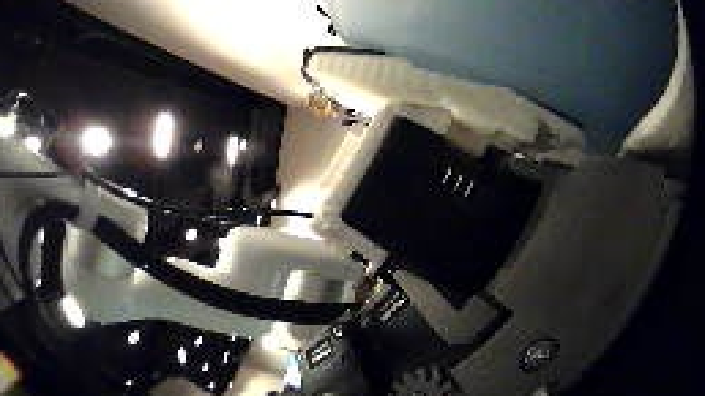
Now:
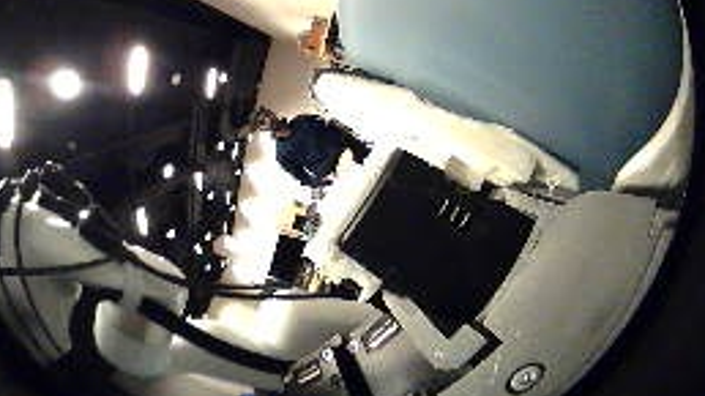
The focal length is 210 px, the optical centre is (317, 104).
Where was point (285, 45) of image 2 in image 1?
[299, 110]
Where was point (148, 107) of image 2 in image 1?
[172, 173]
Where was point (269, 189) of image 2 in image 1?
hidden
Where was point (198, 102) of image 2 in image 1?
[220, 168]
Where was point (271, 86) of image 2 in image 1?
[291, 152]
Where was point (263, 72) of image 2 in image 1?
[282, 139]
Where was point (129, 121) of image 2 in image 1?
[154, 183]
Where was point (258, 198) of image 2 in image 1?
hidden
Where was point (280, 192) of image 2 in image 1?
hidden
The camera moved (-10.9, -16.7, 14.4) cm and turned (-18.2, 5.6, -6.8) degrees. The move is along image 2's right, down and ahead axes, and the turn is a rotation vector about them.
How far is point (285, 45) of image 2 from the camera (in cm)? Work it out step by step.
In image 1: (299, 110)
Lens distortion: small
Corrected for the turn = (299, 110) rotated by (18.2, -5.6, 6.8) degrees = (280, 38)
Shift in y = 38 - 45 = -7 px, too small to triangulate
Depth ≈ 521.1 cm
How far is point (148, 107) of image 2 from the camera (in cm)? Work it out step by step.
In image 1: (172, 173)
Lens distortion: too large to triangulate
Depth ≈ 250.5 cm
